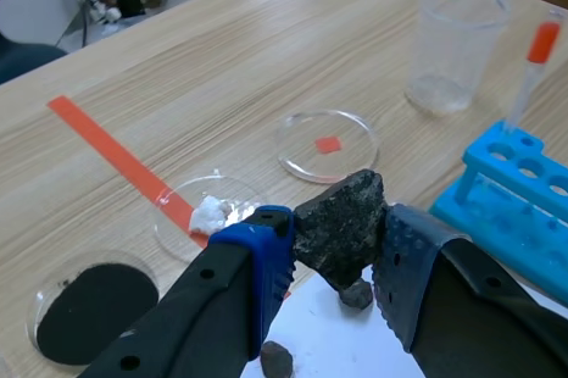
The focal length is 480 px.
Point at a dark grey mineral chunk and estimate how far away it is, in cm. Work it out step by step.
Location: (340, 223)
Edge pixels: (300, 260), (386, 208)
Size in the image = √((386 - 300)² + (260 - 208)²) = 100 px
Physical size ≈ 2.7 cm
Depth = focal length × physical size / size in the image = 480 × 2.7 / 100 = 13.0 cm
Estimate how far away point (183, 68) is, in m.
0.508
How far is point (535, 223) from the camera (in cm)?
36.0
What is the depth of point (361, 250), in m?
0.132
